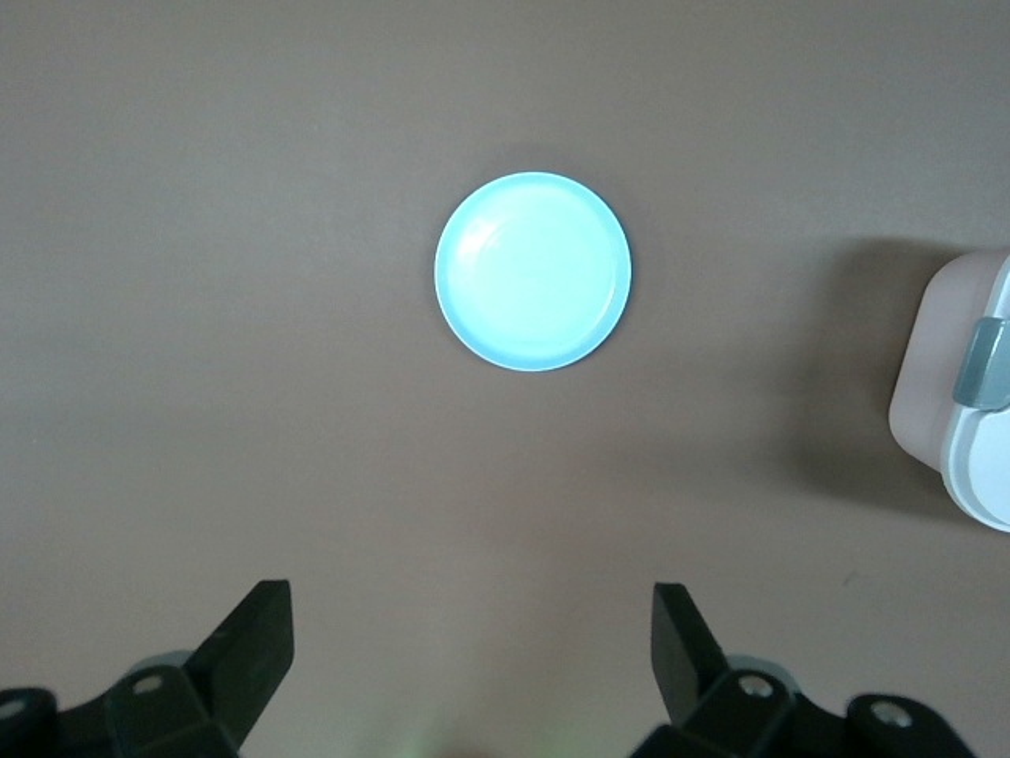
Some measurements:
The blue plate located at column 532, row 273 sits 59 cm from the camera.
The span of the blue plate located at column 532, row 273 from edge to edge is 19 cm.
